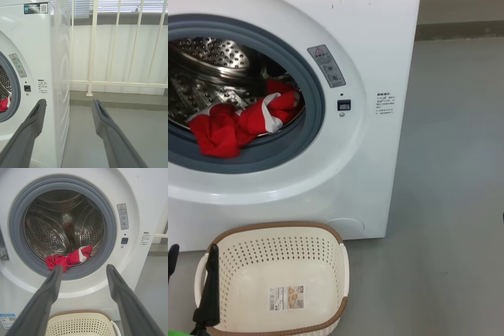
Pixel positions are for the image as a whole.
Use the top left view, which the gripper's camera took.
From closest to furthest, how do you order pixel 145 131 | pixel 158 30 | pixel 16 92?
pixel 16 92
pixel 145 131
pixel 158 30

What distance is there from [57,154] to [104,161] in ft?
1.004

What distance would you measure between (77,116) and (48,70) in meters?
0.798

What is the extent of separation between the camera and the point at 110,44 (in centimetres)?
133.2

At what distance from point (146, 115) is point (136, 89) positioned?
15.88 inches

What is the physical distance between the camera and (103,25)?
1286 mm

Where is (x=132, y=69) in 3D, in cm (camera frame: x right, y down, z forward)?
(49.3, -14.5, 131.1)

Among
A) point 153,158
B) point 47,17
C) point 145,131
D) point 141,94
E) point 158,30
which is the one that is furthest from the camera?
point 141,94

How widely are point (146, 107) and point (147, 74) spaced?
0.367 metres

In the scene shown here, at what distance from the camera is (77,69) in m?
1.399

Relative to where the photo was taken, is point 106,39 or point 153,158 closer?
point 153,158

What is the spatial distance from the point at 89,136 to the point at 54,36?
72.5 centimetres

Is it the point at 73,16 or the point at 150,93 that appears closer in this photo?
the point at 73,16

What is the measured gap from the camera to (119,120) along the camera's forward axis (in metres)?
1.053

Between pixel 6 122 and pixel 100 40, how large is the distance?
47.59 inches

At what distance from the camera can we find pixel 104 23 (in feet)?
4.203

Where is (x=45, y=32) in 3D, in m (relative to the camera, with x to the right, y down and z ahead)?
(-0.105, -0.141, 0.310)

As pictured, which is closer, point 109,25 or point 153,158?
point 153,158

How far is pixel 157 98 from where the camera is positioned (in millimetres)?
1399

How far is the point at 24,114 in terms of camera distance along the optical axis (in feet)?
1.329

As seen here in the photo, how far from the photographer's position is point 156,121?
1.077 meters

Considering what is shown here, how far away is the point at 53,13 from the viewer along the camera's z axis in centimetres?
32.5

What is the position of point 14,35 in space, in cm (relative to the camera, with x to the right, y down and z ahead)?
(-19.9, -14.0, 31.0)
